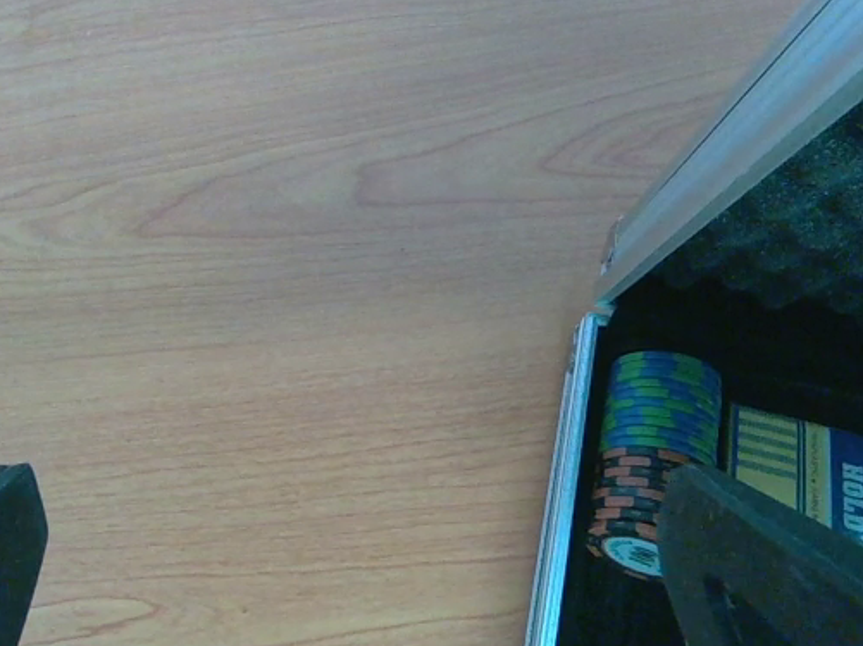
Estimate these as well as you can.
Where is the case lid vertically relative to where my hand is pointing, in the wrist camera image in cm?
up by 5.7
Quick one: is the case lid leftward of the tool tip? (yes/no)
No.
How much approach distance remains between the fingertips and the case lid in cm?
5.0
